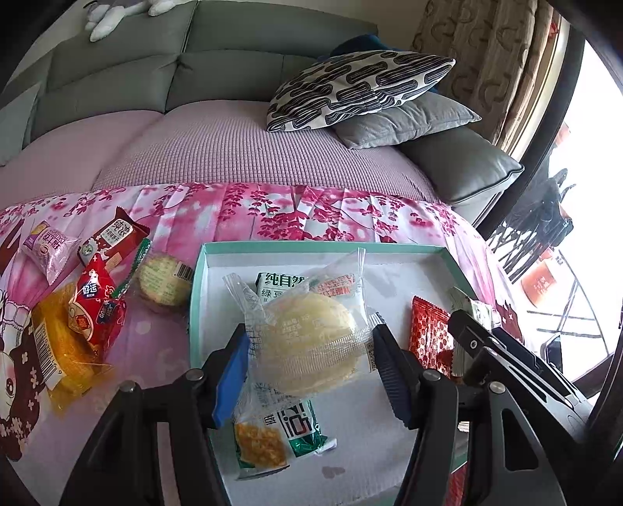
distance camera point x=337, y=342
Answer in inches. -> 4.1 in
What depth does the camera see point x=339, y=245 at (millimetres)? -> 234 mm
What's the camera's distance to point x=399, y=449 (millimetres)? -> 138 mm
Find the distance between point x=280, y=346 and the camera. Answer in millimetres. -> 103 mm
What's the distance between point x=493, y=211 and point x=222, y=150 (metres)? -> 1.088 m
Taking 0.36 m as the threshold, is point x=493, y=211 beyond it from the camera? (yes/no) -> yes
